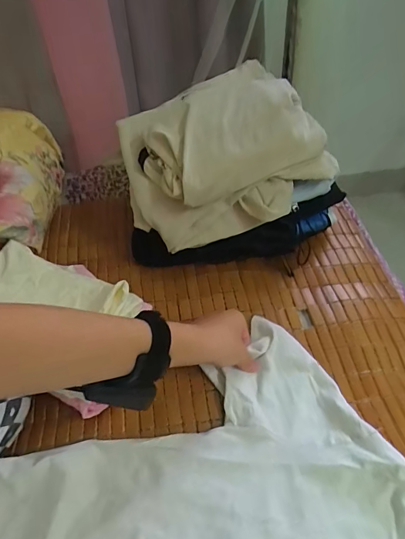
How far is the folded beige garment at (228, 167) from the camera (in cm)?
53.5
